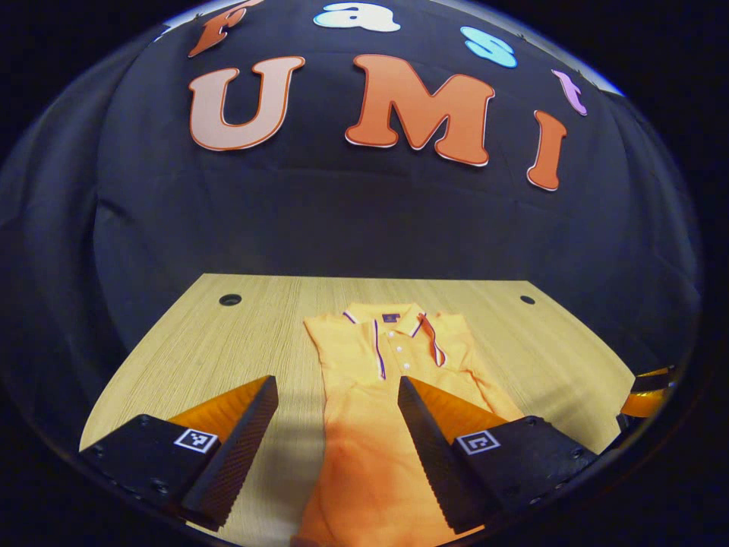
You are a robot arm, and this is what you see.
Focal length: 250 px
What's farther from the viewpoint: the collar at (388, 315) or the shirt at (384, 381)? The collar.
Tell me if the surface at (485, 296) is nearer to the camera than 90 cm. Yes.
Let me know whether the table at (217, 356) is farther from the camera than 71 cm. No.
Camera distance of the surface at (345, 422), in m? 0.257 m.
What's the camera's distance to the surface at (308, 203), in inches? 22.0 in.
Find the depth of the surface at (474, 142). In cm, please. 47.8 cm.
